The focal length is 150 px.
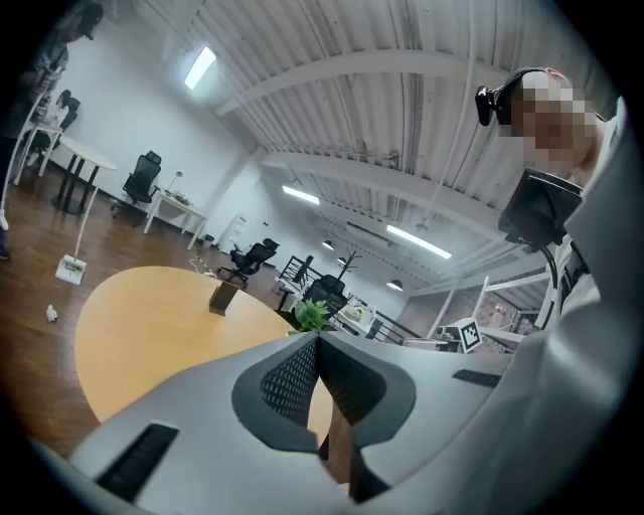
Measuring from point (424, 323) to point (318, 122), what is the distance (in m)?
5.210

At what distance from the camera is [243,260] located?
255.6cm

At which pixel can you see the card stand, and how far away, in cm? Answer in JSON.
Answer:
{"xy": [222, 298], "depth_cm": 61.4}

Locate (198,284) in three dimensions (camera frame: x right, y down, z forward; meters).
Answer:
(-0.652, 0.168, 0.695)

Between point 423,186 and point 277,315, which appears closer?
point 277,315

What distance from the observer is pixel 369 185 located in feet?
7.421

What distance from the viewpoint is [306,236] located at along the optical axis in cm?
561.1

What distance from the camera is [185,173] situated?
7.860ft

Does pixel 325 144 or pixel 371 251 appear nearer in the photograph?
pixel 325 144

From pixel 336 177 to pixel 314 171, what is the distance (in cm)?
52.4

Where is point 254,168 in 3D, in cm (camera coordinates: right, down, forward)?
(-168.4, -223.7, 351.1)

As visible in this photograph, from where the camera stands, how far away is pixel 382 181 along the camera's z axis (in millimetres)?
2082

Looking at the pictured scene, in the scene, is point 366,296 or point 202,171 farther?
point 366,296

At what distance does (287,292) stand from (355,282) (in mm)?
4059

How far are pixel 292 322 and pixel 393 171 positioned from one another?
100.68 inches

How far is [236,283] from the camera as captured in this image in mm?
2715

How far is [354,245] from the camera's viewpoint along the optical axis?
16.984ft

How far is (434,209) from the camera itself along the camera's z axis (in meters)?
1.824
